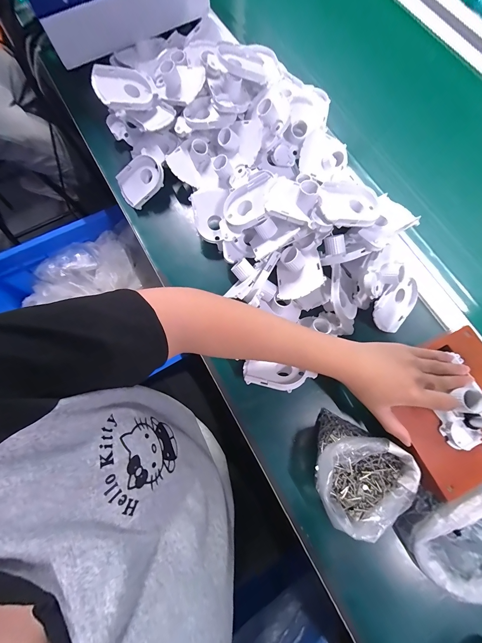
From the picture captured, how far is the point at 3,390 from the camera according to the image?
15.5 cm

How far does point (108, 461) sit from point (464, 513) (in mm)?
398

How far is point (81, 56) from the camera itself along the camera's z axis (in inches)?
19.23

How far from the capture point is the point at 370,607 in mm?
320

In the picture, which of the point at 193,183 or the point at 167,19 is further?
the point at 167,19

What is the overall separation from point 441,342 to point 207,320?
297mm

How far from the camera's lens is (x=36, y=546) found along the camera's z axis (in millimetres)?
158

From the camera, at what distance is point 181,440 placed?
0.308 metres

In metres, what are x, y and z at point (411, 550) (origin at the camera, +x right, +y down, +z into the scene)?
(0.212, 0.285, 0.322)

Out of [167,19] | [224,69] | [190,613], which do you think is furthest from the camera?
[167,19]

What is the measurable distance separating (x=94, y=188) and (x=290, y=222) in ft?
3.318

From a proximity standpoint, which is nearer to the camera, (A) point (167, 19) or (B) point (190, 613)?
(B) point (190, 613)

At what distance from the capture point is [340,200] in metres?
0.347

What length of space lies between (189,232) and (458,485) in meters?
0.495

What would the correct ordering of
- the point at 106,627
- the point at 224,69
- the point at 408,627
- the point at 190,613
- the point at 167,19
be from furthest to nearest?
the point at 167,19 > the point at 224,69 > the point at 408,627 > the point at 190,613 > the point at 106,627

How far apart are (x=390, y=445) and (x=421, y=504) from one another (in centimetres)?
9.6

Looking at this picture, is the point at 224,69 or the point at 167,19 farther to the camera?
the point at 167,19

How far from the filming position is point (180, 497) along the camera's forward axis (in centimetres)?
26.7

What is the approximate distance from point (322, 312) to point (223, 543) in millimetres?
317

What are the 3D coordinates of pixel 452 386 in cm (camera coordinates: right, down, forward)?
(25.0, 7.6, 30.5)

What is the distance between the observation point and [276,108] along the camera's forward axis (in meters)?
0.394

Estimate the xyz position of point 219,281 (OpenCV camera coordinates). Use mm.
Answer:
(-37, -68, 435)

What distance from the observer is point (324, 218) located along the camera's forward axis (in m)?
0.334
